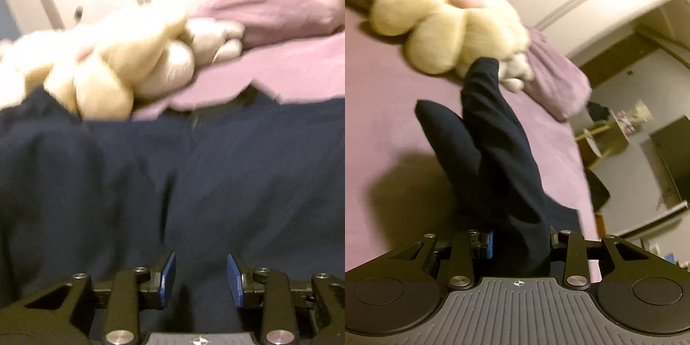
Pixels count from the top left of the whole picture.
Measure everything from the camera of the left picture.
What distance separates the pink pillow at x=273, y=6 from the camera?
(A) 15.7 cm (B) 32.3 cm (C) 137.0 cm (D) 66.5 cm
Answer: (D) 66.5 cm
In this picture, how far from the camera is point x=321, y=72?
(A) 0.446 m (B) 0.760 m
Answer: (A) 0.446 m
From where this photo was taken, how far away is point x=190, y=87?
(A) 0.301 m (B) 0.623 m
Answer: (B) 0.623 m
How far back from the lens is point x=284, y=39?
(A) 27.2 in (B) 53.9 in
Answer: (A) 27.2 in
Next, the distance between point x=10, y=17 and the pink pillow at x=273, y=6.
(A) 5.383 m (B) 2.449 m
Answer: (B) 2.449 m
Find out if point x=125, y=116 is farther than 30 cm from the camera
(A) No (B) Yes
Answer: (B) Yes
